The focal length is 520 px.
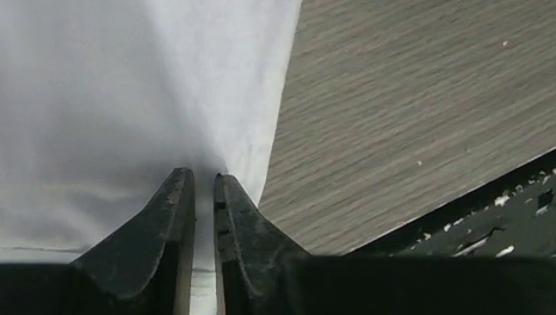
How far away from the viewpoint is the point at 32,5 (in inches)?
4.57

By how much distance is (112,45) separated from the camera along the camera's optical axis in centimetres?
12.8

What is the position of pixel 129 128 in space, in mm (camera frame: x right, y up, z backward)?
(-41, 8, -139)

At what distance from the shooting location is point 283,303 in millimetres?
41

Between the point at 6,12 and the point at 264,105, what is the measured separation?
0.08 meters

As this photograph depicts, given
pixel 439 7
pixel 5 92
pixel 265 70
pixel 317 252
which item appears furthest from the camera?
pixel 317 252

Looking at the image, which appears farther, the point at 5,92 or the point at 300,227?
the point at 300,227

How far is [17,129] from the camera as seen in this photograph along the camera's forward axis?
0.13 meters

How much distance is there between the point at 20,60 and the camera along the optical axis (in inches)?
4.71

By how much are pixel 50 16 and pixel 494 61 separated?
156mm

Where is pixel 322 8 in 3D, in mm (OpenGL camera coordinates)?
(13, 46, -158)

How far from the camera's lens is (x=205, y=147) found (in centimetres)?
15.2

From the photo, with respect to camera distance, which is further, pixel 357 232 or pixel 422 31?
pixel 357 232

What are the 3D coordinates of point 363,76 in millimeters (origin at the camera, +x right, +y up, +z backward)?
(28, 27, -175)

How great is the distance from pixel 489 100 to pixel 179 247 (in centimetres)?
14.8

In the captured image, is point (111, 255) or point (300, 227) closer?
point (111, 255)

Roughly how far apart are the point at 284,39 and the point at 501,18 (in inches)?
3.46

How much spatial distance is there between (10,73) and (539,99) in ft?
0.64

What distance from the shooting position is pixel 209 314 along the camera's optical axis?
0.18 meters

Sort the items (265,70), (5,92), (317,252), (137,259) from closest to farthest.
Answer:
(137,259) < (5,92) < (265,70) < (317,252)

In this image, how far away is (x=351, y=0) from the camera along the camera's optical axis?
0.16m

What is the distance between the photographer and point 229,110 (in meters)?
0.15
